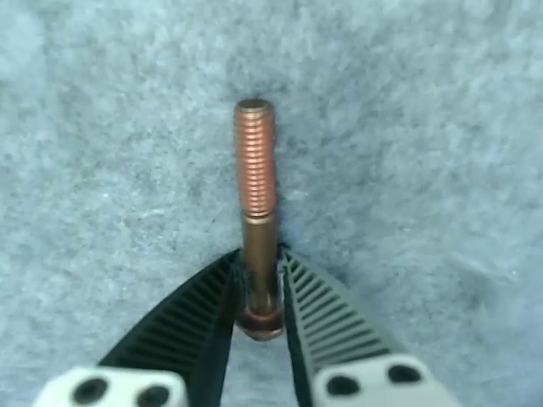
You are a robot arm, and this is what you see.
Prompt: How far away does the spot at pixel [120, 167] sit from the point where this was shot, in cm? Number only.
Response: 10.2

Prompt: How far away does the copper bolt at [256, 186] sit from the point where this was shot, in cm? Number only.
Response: 9.5

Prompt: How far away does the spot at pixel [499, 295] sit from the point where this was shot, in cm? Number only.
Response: 12.0

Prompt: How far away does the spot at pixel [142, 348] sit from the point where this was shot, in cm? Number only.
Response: 8.4

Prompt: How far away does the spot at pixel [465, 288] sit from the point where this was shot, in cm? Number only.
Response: 12.0

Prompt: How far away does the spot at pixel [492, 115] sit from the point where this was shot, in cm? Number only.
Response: 8.7

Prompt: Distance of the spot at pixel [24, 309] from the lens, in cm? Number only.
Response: 14.1

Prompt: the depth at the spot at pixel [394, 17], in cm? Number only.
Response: 7.7

